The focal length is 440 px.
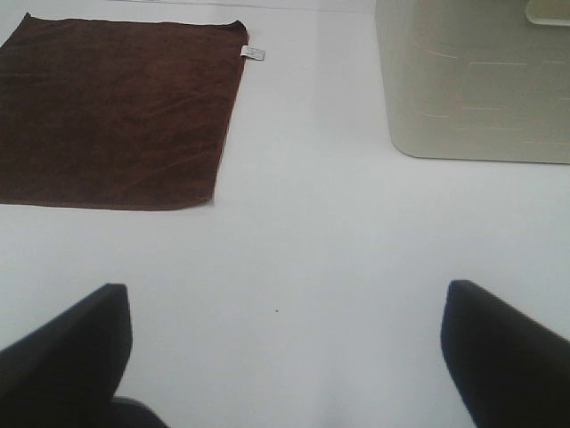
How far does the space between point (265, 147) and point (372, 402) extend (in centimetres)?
27.9

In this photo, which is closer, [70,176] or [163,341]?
[163,341]

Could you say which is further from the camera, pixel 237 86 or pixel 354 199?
pixel 237 86

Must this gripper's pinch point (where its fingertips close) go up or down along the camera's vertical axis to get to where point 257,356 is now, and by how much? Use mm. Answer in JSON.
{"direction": "down", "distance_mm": 93}

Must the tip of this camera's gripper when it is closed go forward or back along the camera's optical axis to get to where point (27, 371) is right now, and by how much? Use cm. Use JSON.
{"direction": "back", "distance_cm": 4.4}

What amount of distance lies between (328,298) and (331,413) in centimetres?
9.1

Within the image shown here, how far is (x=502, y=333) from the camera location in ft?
0.303

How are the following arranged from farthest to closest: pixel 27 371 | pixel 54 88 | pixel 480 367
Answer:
pixel 54 88 > pixel 480 367 > pixel 27 371

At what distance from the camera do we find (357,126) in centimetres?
52.1

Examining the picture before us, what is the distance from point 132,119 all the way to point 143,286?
0.706ft

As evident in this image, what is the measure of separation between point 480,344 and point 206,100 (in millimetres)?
484

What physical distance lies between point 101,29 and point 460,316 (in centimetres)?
65.3

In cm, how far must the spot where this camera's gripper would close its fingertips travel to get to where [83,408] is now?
5.1

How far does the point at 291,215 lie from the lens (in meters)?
0.439

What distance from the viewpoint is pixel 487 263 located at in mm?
407

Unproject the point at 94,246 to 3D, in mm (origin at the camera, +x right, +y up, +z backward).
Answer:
(-176, -44, -414)

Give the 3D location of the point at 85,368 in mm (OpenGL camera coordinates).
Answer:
(-42, -36, -95)

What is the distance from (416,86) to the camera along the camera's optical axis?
16.67 inches

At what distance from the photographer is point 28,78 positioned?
0.557m

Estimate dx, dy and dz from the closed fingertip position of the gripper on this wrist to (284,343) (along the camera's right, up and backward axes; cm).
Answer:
(-0.1, -8.5, -23.8)

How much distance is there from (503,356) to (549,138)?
0.431m

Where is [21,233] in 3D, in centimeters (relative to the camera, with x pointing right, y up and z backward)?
(-24.7, -3.2, -42.2)

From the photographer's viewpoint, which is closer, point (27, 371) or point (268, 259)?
point (27, 371)

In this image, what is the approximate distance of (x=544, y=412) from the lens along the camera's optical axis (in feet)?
0.258

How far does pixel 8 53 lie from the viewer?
1.937 ft

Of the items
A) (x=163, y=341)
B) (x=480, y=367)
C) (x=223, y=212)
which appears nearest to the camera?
(x=480, y=367)

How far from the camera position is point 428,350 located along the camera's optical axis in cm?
35.6
